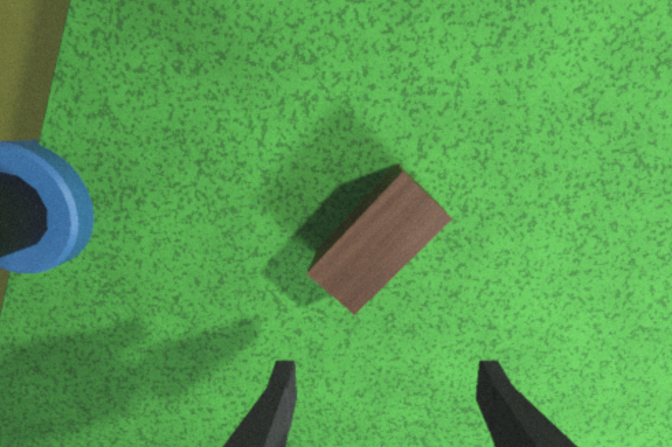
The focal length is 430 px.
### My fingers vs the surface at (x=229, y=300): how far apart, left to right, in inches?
Just about 4 inches left.

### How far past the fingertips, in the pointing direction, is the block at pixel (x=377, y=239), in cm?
It's 11 centimeters.

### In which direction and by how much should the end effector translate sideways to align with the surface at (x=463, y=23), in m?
Something like 0.05 meters right.

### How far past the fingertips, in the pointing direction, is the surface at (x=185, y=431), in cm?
Something like 17 centimeters.

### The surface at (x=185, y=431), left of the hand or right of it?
Left, that's it.

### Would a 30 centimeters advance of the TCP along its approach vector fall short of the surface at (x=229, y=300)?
Nope.

